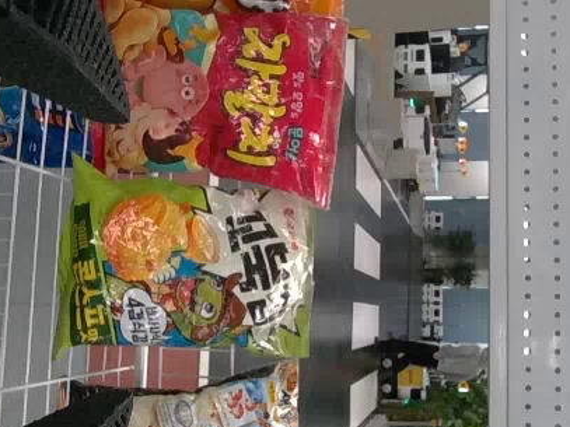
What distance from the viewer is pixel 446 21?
2.33 m

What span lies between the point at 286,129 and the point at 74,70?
0.37 meters

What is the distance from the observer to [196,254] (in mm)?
483

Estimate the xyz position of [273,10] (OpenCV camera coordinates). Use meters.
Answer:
(-0.009, -0.187, 0.528)

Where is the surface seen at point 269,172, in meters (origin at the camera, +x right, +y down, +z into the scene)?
(-0.013, -0.036, 0.505)

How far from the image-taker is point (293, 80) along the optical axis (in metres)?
0.50

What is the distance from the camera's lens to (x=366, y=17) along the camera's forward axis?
241.4cm

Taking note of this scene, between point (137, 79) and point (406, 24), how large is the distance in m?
2.14

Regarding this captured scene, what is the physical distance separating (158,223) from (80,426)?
336mm

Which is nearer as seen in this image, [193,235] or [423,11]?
[193,235]

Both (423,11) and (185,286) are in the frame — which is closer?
(185,286)

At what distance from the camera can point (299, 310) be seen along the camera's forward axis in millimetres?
533

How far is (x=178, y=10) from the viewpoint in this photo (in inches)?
19.63

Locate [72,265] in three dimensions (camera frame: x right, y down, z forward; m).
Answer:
(-0.168, 0.042, 0.458)

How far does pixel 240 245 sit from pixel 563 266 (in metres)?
0.29

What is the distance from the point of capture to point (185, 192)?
1.610 feet

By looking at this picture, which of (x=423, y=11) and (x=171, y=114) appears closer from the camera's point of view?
(x=171, y=114)

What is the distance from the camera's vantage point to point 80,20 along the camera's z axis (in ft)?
0.44

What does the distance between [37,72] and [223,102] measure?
1.159ft

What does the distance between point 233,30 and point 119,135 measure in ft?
0.44

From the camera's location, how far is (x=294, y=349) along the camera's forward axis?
1.737 ft
